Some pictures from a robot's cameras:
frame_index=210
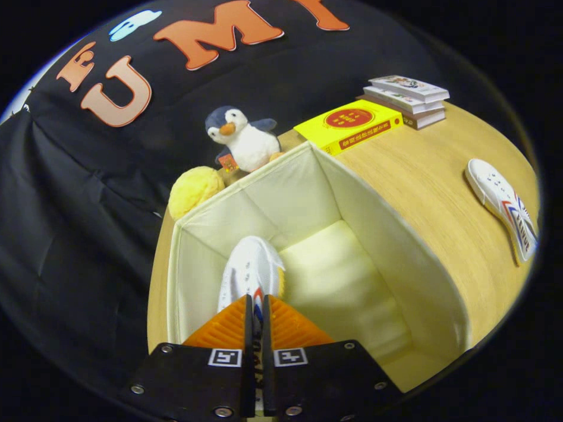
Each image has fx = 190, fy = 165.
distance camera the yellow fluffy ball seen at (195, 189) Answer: Roughly 41.5 centimetres.
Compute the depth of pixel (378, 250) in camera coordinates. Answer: Roughly 19.2 centimetres.
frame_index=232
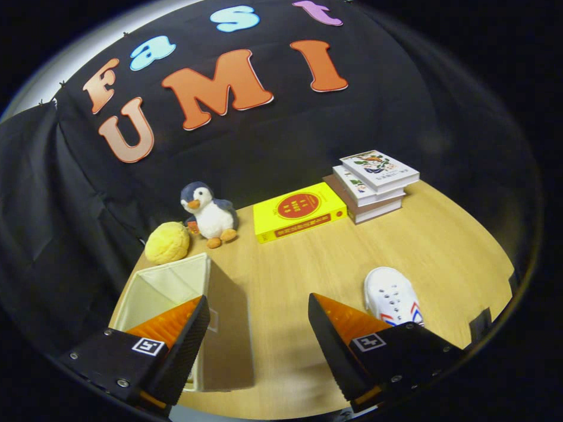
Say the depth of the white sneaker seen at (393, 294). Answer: Roughly 24.6 centimetres.
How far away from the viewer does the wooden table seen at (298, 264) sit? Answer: Roughly 43.3 centimetres.
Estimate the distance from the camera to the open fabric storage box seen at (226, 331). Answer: Roughly 22.0 centimetres.
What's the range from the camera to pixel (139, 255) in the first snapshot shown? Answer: Roughly 73.2 centimetres.
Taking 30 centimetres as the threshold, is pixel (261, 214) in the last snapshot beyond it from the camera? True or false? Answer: True.
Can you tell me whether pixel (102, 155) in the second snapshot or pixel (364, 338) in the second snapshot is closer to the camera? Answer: Pixel (364, 338) in the second snapshot.
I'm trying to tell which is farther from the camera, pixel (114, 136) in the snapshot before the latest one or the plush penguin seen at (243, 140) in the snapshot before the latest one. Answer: Pixel (114, 136) in the snapshot before the latest one.
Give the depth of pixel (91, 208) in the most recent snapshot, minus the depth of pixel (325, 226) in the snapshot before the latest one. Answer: 35.6 centimetres.
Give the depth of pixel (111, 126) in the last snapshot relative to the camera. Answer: Roughly 53.9 centimetres.
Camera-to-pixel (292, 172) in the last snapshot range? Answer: Roughly 76.6 centimetres.
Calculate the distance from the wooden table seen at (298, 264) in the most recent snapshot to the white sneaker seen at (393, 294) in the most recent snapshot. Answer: Roughly 23.5 centimetres.
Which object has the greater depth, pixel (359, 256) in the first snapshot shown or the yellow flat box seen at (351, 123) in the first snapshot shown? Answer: The yellow flat box seen at (351, 123) in the first snapshot shown.
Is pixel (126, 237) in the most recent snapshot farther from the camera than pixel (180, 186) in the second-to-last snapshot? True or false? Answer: True.
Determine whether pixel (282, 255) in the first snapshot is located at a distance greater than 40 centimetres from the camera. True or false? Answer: False.
